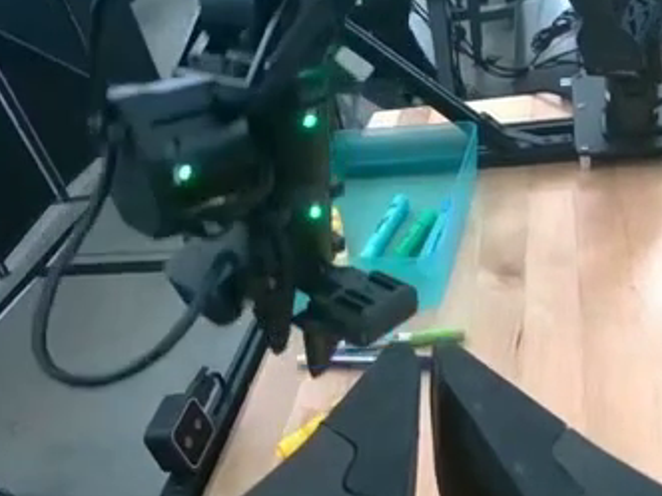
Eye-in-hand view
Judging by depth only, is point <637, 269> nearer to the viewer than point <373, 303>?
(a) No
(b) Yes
a
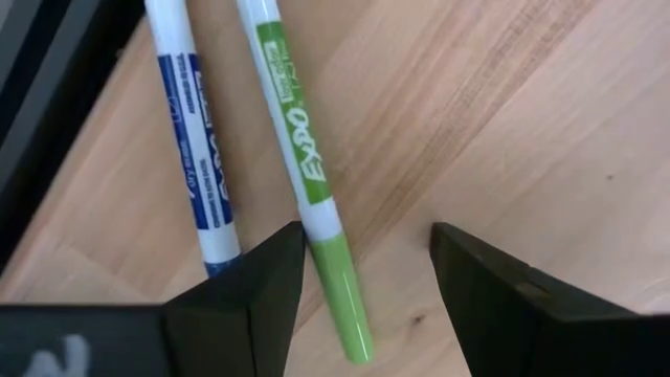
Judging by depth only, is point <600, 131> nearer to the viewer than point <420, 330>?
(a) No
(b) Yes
b
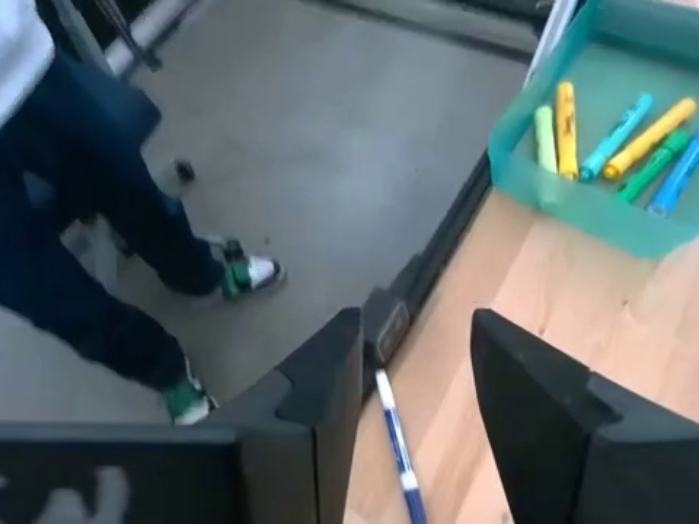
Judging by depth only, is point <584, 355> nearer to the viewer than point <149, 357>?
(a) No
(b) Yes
b
